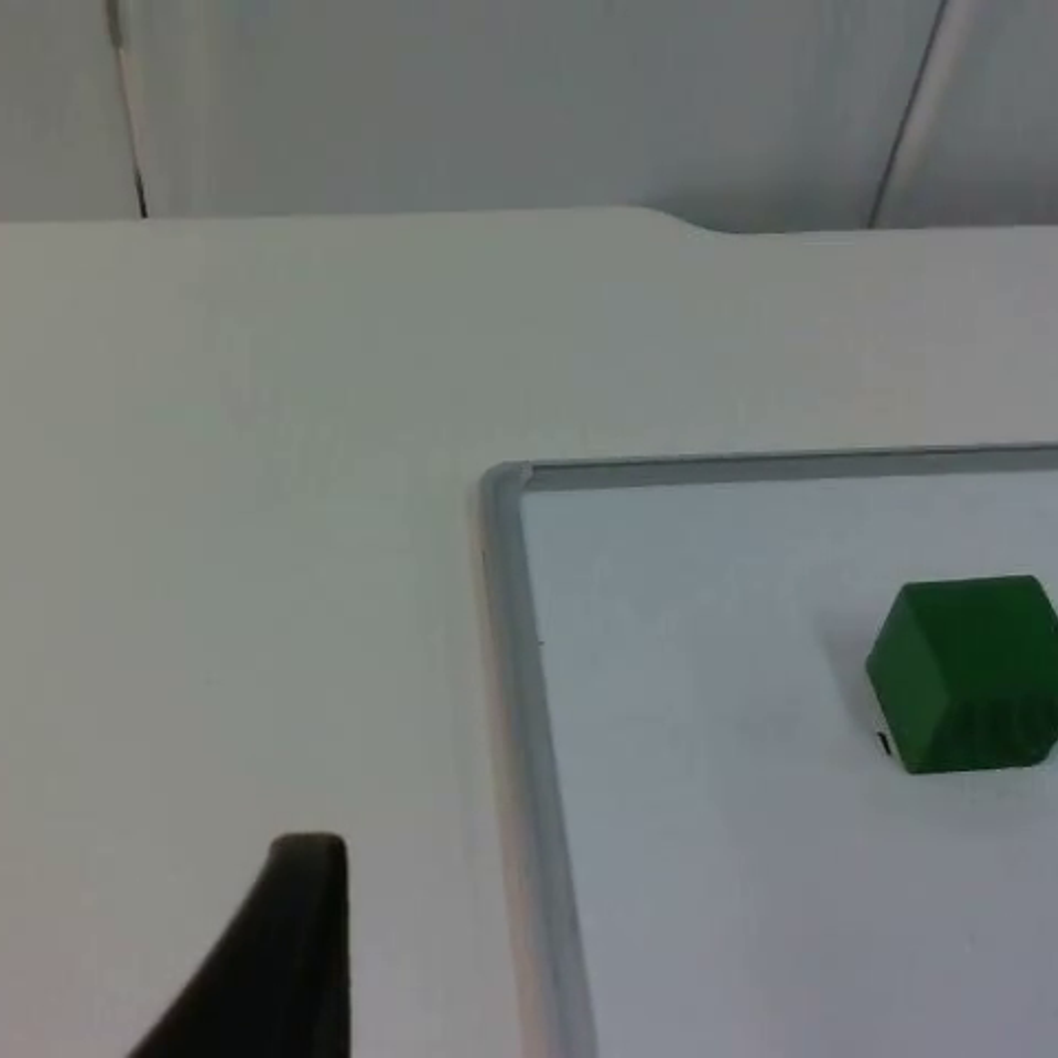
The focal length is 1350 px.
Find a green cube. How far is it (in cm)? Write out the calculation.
Location: (968, 675)
Endpoints: (961, 580), (972, 770)
Size in the image = √((972 - 961)² + (770 - 580)²) = 190 px
Real size ≈ 6.7 cm
Depth = focal length · real size / size in the image = 1350 · 6.7 / 190 = 47.6 cm
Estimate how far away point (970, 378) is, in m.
0.639
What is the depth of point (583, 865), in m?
0.472
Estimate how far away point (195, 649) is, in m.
0.534
